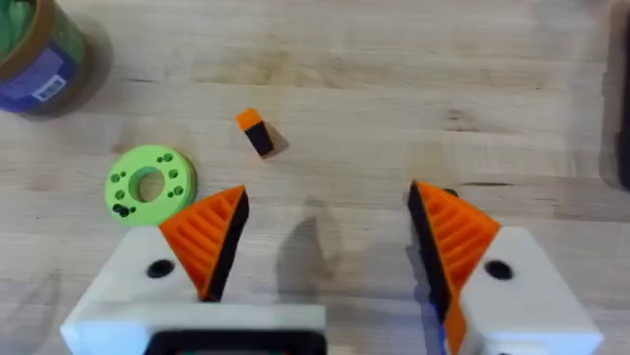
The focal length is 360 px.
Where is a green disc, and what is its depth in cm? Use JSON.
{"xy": [148, 159], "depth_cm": 37.6}
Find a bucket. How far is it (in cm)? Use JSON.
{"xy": [46, 64], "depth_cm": 35.4}
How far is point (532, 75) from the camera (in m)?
0.41
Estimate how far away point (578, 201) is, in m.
0.38
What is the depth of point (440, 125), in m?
0.40
